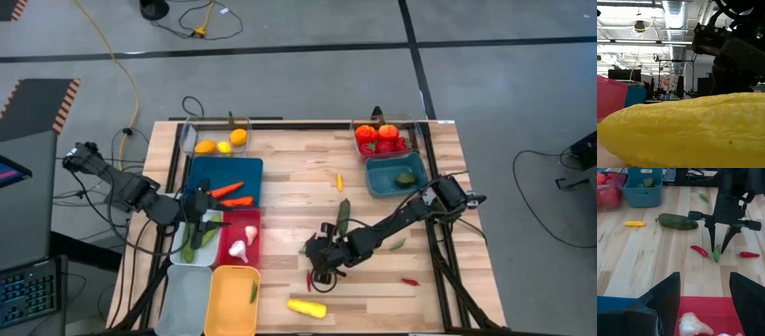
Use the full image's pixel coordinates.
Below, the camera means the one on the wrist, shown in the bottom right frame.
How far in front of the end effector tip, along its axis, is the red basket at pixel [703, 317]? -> ~14.0 cm
